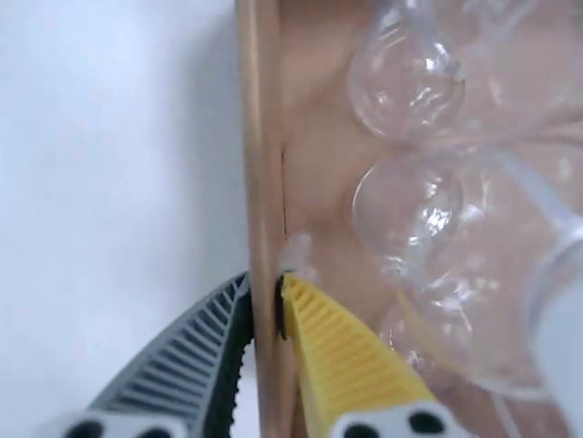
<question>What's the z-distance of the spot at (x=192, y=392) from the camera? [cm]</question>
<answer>8.5 cm</answer>
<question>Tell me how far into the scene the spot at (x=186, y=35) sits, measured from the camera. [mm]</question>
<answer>140 mm</answer>
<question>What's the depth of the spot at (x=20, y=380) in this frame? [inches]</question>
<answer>6.2 in</answer>
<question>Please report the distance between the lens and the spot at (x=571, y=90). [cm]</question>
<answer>13.8 cm</answer>
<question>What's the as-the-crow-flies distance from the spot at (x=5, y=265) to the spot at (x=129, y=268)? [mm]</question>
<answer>46 mm</answer>
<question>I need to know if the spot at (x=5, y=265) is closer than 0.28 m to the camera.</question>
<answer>yes</answer>
